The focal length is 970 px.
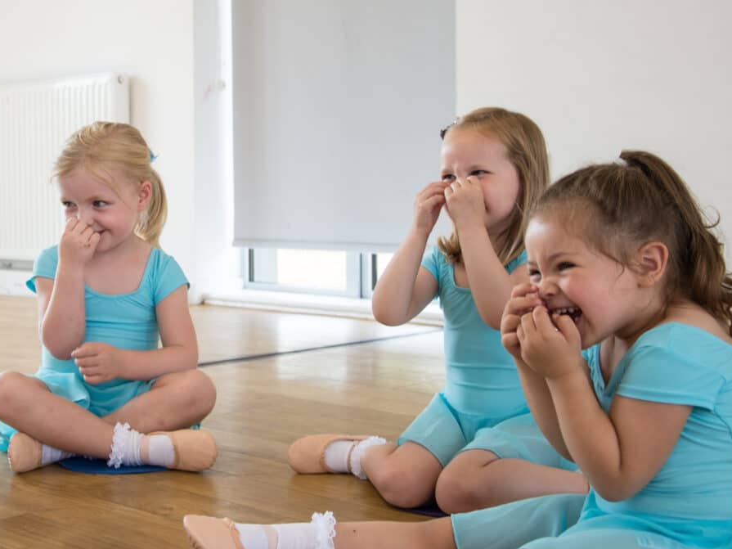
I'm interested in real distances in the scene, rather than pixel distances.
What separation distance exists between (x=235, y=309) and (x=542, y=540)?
3345 millimetres

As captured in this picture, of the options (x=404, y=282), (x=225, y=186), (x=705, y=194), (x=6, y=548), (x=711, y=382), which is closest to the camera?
(x=711, y=382)

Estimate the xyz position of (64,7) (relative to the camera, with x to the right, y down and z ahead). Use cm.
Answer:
(-146, -129, 472)

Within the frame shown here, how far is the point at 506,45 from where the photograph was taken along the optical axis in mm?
3170

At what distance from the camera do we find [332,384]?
238 centimetres

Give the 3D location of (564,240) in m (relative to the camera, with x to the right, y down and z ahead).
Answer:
(0.19, -0.03, 0.92)

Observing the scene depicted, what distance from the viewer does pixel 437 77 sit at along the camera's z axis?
11.4 ft

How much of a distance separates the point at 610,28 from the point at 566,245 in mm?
2197

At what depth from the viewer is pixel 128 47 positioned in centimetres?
449

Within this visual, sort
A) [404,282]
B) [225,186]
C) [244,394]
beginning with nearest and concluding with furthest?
[404,282]
[244,394]
[225,186]

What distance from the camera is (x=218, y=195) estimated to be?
437cm

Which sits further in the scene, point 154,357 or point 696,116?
point 696,116

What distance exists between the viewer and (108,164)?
5.54ft

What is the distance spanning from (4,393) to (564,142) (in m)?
2.00

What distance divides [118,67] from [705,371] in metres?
4.06

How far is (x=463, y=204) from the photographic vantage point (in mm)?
1421

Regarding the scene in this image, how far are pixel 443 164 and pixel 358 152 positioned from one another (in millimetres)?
2275

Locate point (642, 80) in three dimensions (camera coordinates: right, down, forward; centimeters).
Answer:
(82, -58, 287)

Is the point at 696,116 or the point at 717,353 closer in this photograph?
the point at 717,353

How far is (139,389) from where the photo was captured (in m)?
1.71

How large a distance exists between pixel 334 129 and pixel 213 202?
779mm

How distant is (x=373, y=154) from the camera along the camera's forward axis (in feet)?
12.3

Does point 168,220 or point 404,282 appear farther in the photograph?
point 168,220
